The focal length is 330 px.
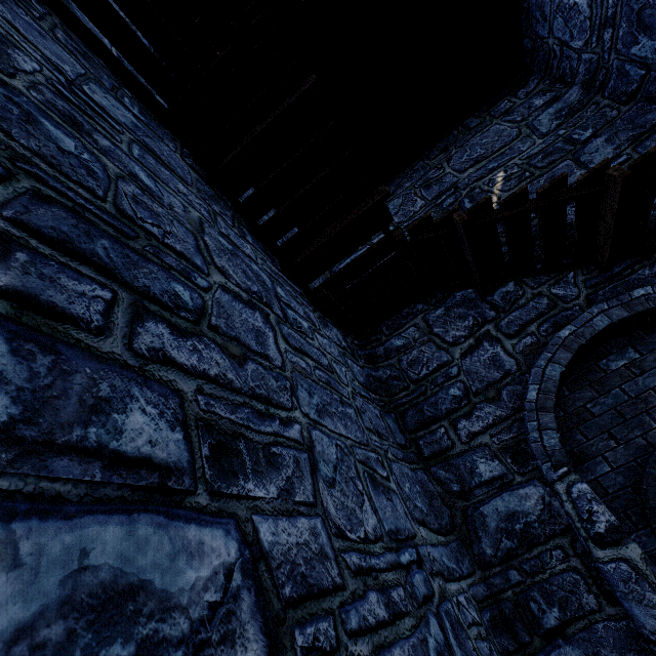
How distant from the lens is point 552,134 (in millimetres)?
5887

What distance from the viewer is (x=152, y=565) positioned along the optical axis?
3.43ft

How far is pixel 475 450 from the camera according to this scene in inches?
170

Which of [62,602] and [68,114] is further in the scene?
[68,114]

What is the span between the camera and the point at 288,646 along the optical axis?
4.20 feet

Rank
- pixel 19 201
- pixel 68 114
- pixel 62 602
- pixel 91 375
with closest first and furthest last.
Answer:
pixel 62 602 → pixel 91 375 → pixel 19 201 → pixel 68 114

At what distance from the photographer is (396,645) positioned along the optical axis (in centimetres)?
184

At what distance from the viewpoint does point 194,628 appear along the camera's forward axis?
3.41ft

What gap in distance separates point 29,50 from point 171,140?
1.64 meters

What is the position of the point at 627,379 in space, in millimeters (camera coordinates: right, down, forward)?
(3853, 665, 4215)

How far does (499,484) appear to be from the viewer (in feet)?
13.2

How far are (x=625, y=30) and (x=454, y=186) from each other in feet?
9.77

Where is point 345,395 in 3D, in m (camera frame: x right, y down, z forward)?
(0.21, 0.77, 3.76)

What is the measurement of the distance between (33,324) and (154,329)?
55 cm

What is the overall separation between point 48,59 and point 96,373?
283 cm

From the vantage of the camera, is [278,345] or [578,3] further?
[578,3]

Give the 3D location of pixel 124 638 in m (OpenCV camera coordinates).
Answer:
(-0.55, 0.84, 0.89)

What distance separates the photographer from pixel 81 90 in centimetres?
267

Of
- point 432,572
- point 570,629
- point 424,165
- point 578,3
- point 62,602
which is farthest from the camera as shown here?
point 424,165

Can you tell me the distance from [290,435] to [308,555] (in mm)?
716

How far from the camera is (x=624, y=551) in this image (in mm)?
3088

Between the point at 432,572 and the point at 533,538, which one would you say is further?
the point at 533,538

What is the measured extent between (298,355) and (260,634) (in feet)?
7.27
